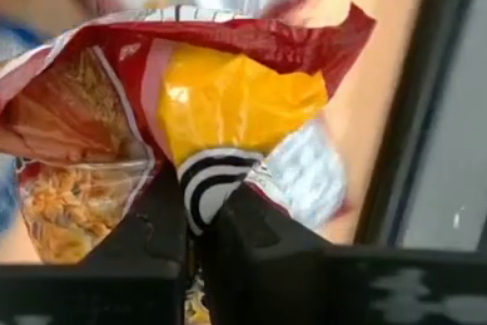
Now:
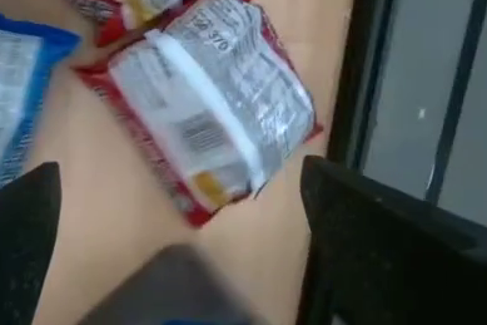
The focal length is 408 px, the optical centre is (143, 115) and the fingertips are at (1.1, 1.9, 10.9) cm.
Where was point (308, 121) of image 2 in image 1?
[338, 195]
